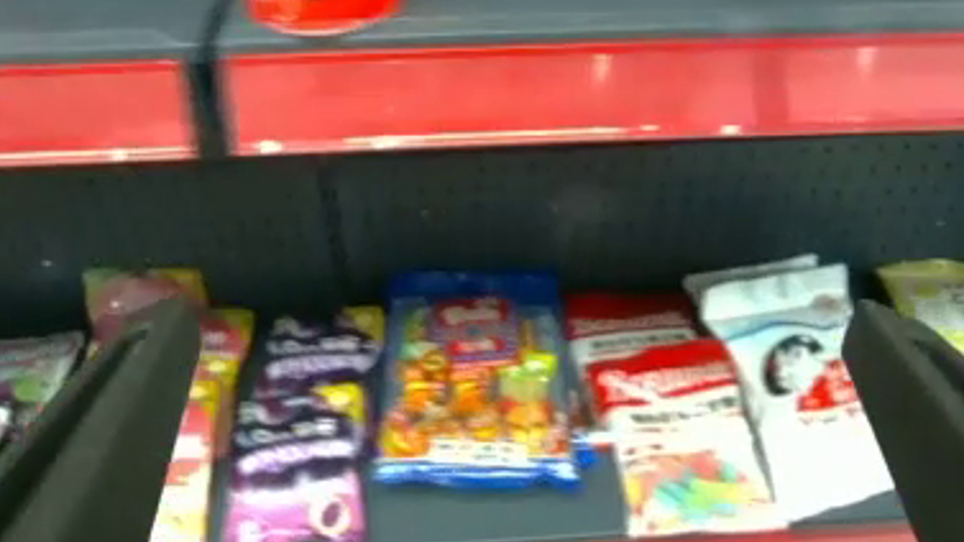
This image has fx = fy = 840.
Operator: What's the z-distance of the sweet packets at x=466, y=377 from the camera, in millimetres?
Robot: From the viewpoint of this photo, the sweet packets at x=466, y=377 is 702 millimetres away.
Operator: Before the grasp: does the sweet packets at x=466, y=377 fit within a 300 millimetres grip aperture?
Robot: yes
